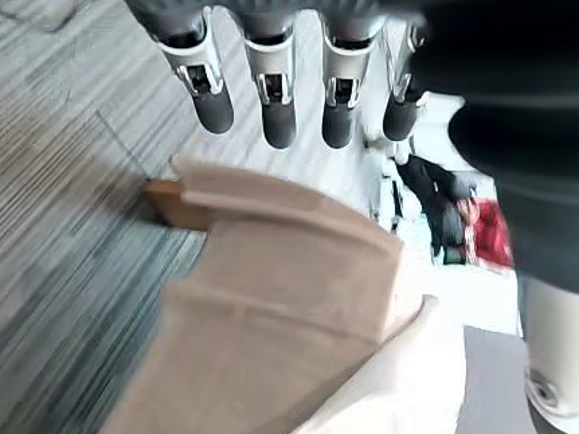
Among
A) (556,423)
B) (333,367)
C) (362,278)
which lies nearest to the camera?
(556,423)

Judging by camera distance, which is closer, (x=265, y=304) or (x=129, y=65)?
(x=265, y=304)

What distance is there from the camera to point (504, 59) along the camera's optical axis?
6.0cm

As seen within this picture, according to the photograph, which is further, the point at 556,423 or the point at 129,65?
the point at 129,65

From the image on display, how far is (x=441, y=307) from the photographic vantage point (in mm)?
636

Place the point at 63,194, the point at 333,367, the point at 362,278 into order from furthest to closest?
the point at 63,194 > the point at 362,278 > the point at 333,367

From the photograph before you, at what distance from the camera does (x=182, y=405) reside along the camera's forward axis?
1.762ft

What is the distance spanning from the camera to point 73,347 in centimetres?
79.9

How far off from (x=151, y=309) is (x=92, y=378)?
6.90 inches

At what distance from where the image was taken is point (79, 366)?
809 millimetres

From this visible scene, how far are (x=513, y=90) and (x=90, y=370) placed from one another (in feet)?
3.01

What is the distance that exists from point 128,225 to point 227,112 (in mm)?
787

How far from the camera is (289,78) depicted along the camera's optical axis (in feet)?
0.50

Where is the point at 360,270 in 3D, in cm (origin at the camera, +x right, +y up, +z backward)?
(10.6, -8.0, -61.9)

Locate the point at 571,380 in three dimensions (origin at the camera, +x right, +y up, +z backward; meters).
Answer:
(0.076, -0.044, -0.105)

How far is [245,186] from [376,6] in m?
0.70

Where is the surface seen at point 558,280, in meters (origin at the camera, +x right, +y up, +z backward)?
(0.055, -0.013, -0.081)

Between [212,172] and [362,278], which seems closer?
[362,278]

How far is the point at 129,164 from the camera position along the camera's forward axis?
906 mm

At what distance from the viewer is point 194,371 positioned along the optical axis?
564mm

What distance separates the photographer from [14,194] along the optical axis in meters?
0.72

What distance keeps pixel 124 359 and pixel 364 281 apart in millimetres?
564

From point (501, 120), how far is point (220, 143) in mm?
1145
